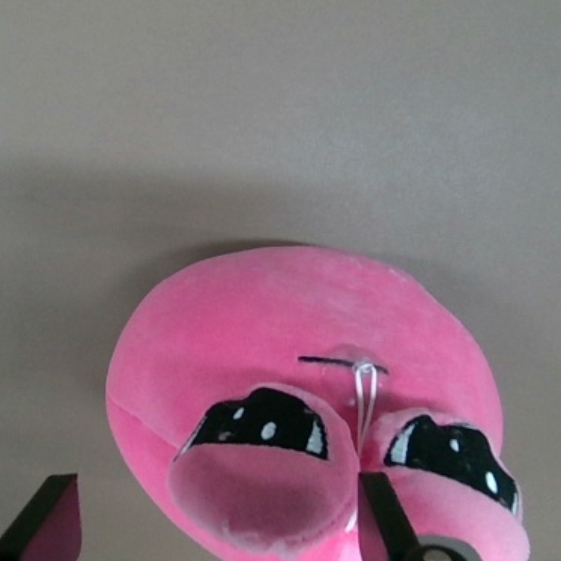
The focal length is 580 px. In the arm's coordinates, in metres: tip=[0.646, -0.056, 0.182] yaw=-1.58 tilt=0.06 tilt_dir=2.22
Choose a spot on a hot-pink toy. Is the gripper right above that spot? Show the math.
Hot-pink toy: pixel (277, 372)
Where the gripper would land: (222, 471)
Error right in the picture ~ 0.017 m
Error up in the picture ~ 0.017 m
Picture right, in the arm's axes = (cos(yaw), sin(yaw)) = (cos(-1.58), sin(-1.58)) = (-0.009, -1.000)
Picture up, in the arm's axes = (-sin(yaw), cos(yaw)) = (1.000, -0.009)
Move = error right * picture right + error up * picture up = 0.017 * (-0.009, -1.000) + 0.017 * (1.000, -0.009) = (0.017, -0.017) m
Goal = tip + move = (0.646, -0.056) + (0.017, -0.017) = (0.663, -0.073) m
Distance to move = sqrt(0.017**2 + (-0.017)**2) = 0.024 m
Lined up (within 0.02 m)? 0.024 >= 0.02, so no
